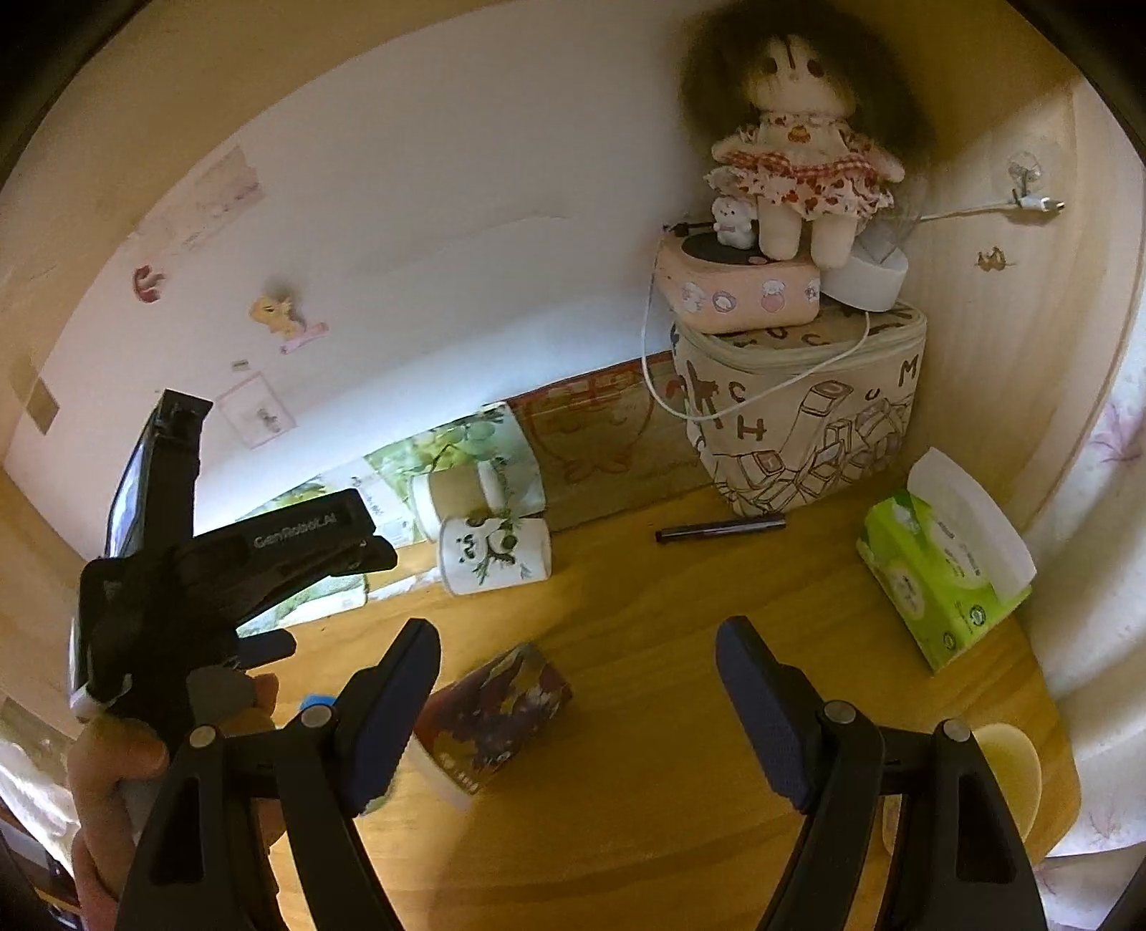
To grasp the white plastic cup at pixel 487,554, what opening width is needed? around 5.8 centimeters
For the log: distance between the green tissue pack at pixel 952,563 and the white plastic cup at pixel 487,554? around 34.7 centimeters
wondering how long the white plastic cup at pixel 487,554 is around 9.1 centimeters
